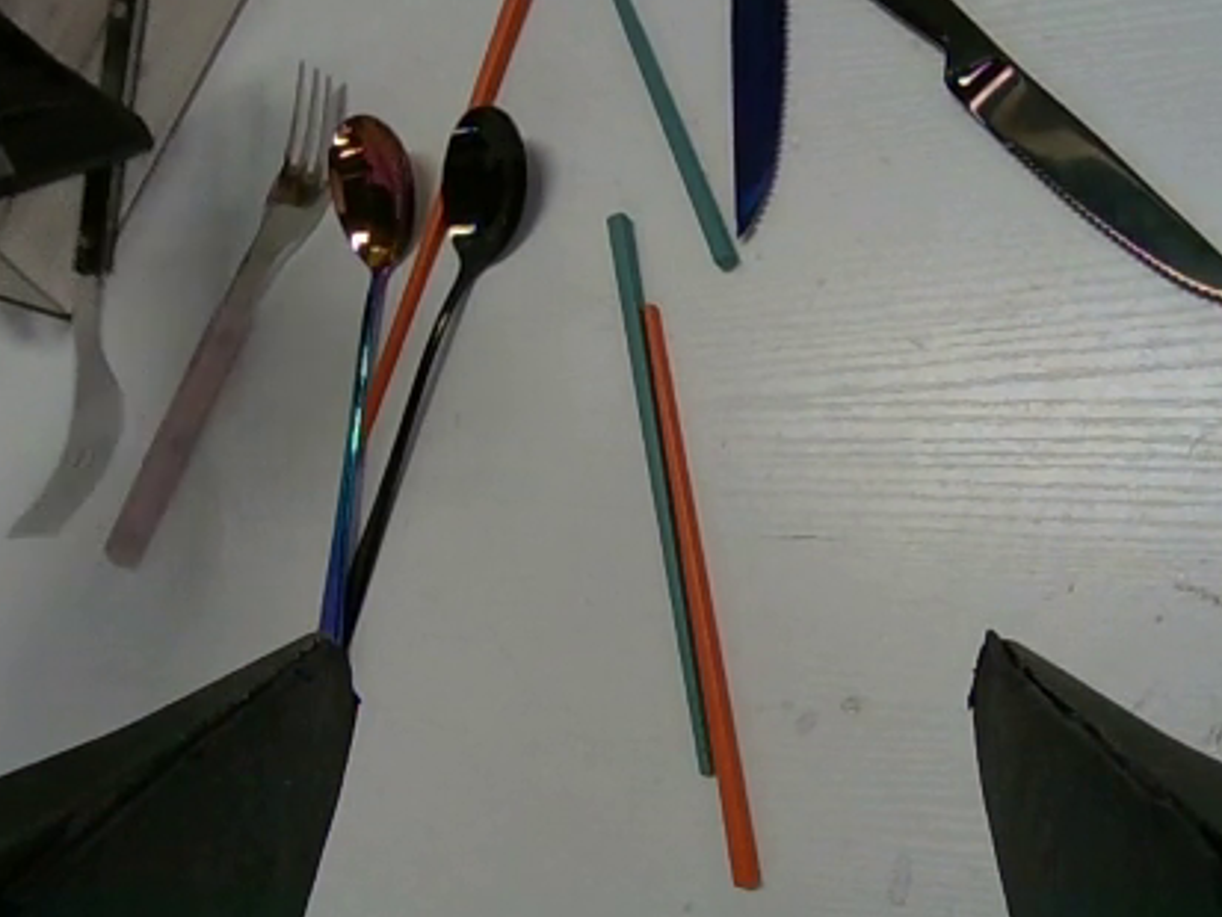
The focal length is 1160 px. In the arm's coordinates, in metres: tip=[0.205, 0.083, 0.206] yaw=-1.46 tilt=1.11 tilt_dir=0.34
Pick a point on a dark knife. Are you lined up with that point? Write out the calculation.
Dark knife: at (1010, 102)
Going straight down, the gripper lands at: (981, 702)
Error right in the picture ≈ 0.017 m
Error up in the picture ≈ 0.173 m
Picture right, in the arm's axes = (cos(yaw), sin(yaw)) = (cos(-1.46), sin(-1.46)) = (0.111, -0.994)
Picture up, in the arm's axes = (-sin(yaw), cos(yaw)) = (0.994, 0.111)
Move = error right × picture right + error up × picture up = 0.017 × (0.111, -0.994) + 0.173 × (0.994, 0.111) = (0.174, 0.002) m
New position = tip + move = (0.205, 0.083) + (0.174, 0.002) = (0.379, 0.085) m
Distance to move = √(0.174² + 0.002²) = 0.174 m
Lined up (within 0.02 m)? 0.174 ≥ 0.02, so no
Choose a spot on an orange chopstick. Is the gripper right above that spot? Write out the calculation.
Orange chopstick: at (747, 871)
Going straight down, the gripper lands at: (981, 702)
Error right in the picture ≈ -0.070 m
Error up in the picture ≈ -0.050 m
Picture right, in the arm's axes = (cos(yaw), sin(yaw)) = (cos(-1.46), sin(-1.46)) = (0.111, -0.994)
Picture up, in the arm's axes = (-sin(yaw), cos(yaw)) = (0.994, 0.111)
Move = error right × picture right + error up × picture up = -0.070 × (0.111, -0.994) + (-0.050) × (0.994, 0.111) = (-0.057, 0.064) m
New position = tip + move = (0.205, 0.083) + (-0.057, 0.064) = (0.148, 0.147) m
Distance to move = √((-0.057)² + 0.064²) = 0.086 m
Lined up (within 0.02 m)? 0.086 ≥ 0.02, so no
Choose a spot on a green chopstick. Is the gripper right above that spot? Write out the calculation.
Green chopstick: at (699, 190)
Going straight down, the gripper lands at: (981, 702)
Error right in the picture ≈ -0.084 m
Error up in the picture ≈ 0.166 m
Picture right, in the arm's axes = (cos(yaw), sin(yaw)) = (cos(-1.46), sin(-1.46)) = (0.111, -0.994)
Picture up, in the arm's axes = (-sin(yaw), cos(yaw)) = (0.994, 0.111)
Move = error right × picture right + error up × picture up = -0.084 × (0.111, -0.994) + 0.166 × (0.994, 0.111) = (0.156, 0.102) m
New position = tip + move = (0.205, 0.083) + (0.156, 0.102) = (0.361, 0.185) m
Distance to move = √(0.156² + 0.102²) = 0.186 m
Lined up (within 0.02 m)? 0.186 ≥ 0.02, so no
